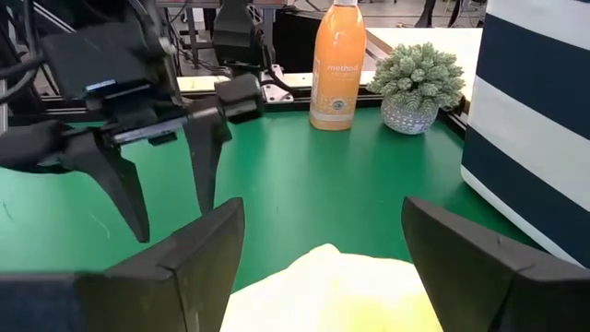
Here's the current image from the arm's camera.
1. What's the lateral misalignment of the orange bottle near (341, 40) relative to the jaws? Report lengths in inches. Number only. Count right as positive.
+2.3
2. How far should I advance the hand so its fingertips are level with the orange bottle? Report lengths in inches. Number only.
14.8
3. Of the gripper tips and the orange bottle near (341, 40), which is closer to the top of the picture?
the orange bottle near (341, 40)
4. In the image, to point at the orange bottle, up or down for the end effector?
up
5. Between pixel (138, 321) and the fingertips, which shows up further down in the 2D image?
pixel (138, 321)
